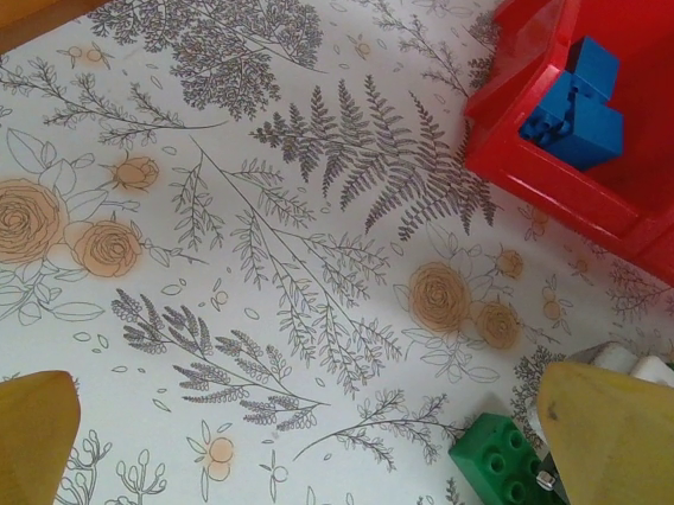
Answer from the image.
(1) Would nudging the green lego located at 493,454 a little to the right in the camera's view make the gap between the green lego located at 493,454 and the gripper smaller or larger?
Solution: larger
(2) Ranking the objects by how close they appear to the image's bottom edge, closest first, does the blue lego located at 593,66 rank above the green lego located at 493,454?
Solution: no
